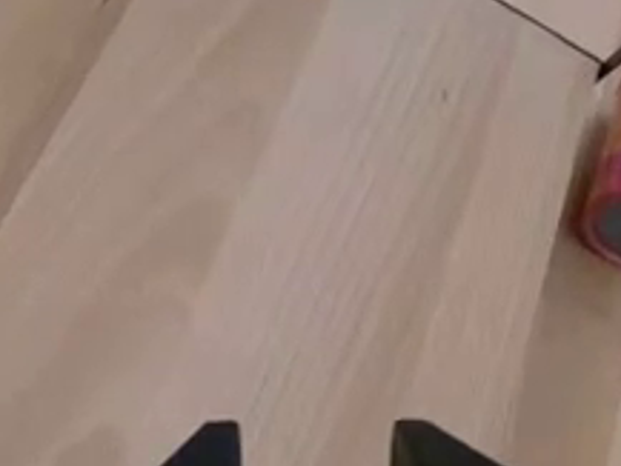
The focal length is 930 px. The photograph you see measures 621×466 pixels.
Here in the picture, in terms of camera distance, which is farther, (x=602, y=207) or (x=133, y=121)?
(x=602, y=207)

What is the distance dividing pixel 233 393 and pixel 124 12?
15.2cm

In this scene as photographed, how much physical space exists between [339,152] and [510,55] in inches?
4.16

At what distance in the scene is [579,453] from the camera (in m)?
0.41

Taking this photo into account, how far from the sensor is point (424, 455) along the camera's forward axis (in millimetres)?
95

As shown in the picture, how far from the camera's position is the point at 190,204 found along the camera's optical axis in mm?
336

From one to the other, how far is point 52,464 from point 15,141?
14.5 centimetres

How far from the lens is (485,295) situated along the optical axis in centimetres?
37.0

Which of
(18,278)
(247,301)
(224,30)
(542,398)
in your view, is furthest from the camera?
(542,398)

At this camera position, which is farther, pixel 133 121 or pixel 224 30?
pixel 224 30

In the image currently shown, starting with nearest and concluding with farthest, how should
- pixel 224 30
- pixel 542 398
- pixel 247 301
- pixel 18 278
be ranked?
pixel 18 278
pixel 247 301
pixel 224 30
pixel 542 398

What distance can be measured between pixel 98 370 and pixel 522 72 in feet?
0.77

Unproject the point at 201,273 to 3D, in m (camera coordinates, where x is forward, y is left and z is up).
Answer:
(0.326, 0.039, -0.014)

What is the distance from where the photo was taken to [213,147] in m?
0.35

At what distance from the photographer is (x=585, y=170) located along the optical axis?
47.3 cm

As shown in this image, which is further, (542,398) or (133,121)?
(542,398)

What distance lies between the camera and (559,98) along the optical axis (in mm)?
427

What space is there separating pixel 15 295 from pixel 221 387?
0.246 feet

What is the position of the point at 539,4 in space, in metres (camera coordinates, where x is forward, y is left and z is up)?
(0.516, -0.120, 0.120)

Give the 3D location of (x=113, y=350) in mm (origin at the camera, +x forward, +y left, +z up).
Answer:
(302, 66, -39)

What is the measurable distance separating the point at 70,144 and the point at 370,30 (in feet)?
0.47

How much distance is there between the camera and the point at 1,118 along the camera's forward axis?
36.8 centimetres

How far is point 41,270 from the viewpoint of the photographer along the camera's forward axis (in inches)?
11.96
